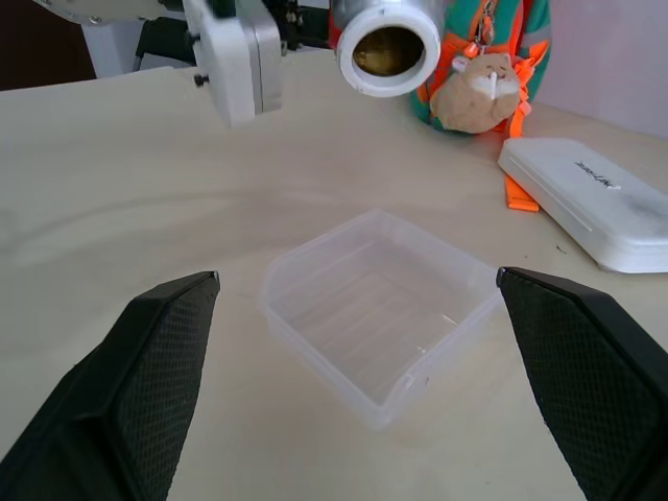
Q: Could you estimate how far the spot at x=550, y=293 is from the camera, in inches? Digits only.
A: 3.2
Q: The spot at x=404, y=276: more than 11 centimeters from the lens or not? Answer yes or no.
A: yes
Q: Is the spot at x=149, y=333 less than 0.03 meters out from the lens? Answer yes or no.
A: no
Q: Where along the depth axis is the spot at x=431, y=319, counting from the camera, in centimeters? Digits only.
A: 25.0
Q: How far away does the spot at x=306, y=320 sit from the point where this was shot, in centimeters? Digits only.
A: 24.0
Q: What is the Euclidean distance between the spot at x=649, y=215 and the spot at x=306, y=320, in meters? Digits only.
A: 0.264
